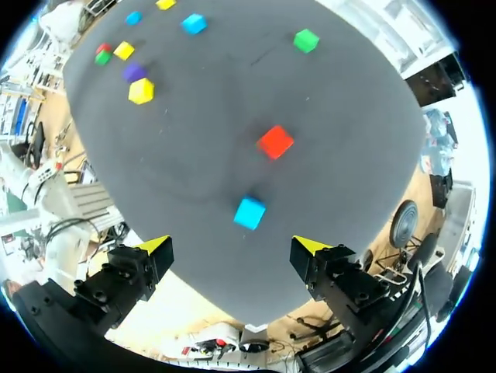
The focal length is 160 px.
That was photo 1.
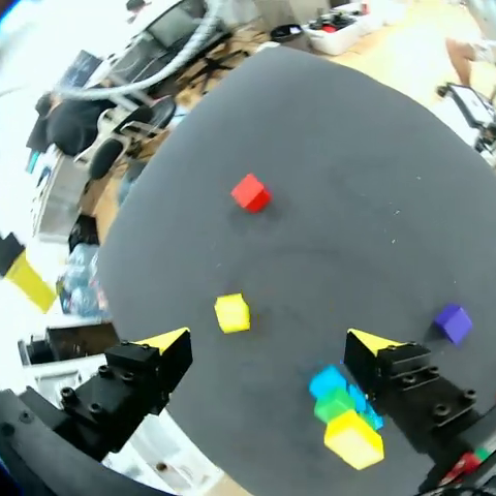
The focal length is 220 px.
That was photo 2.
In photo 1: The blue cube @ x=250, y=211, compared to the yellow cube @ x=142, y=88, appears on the right side in the image.
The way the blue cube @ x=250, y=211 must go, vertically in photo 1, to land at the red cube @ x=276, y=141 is up.
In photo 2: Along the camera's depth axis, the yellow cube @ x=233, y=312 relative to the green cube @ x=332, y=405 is farther.
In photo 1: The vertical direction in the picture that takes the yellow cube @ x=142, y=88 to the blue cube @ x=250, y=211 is down.
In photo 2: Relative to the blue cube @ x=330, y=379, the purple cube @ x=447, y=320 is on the right in the image.
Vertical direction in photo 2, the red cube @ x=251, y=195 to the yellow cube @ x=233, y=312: down.
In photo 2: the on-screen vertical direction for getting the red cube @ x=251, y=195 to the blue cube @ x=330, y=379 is down
